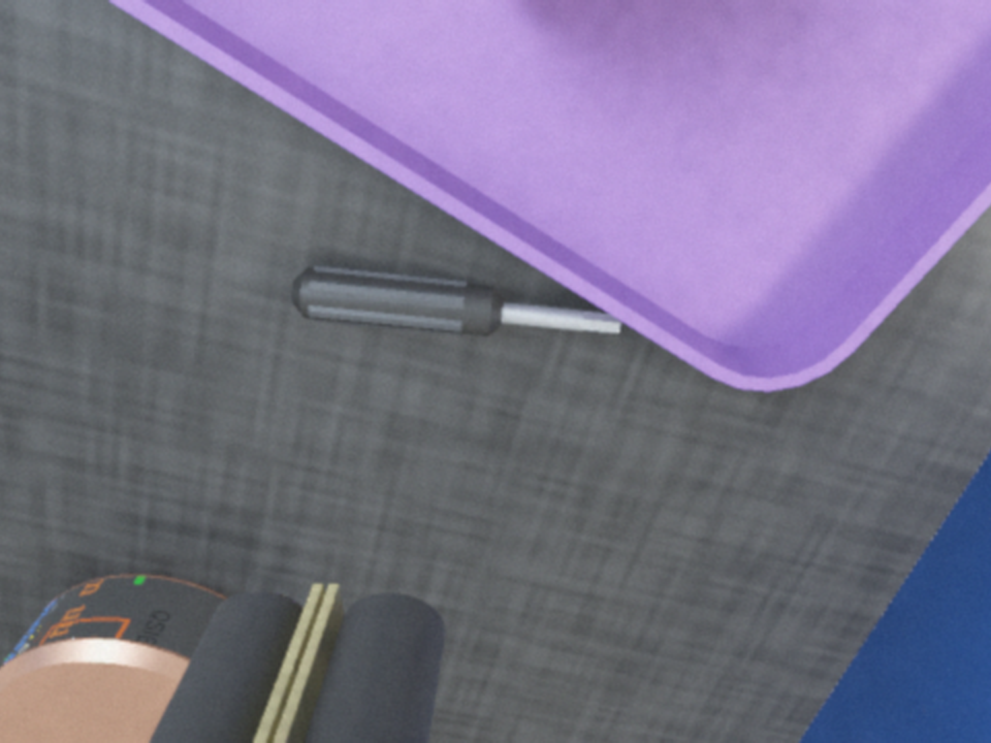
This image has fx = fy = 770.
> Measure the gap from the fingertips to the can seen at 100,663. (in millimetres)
160 mm
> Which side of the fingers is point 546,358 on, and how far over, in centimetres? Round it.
right 3 cm
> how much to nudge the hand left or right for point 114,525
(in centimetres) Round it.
left 11 cm
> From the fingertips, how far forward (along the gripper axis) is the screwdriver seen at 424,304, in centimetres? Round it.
10 cm
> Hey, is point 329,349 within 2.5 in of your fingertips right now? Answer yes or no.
no
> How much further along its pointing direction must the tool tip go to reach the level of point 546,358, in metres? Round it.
0.12 m
